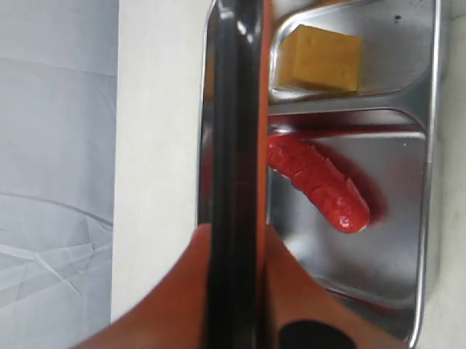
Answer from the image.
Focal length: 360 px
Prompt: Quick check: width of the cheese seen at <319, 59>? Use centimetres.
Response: ~3.5 centimeters

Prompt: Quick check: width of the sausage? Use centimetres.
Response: ~2.6 centimeters

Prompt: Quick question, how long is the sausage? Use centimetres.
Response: ~8.7 centimeters

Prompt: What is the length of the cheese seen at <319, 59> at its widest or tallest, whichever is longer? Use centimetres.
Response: ~5.0 centimeters

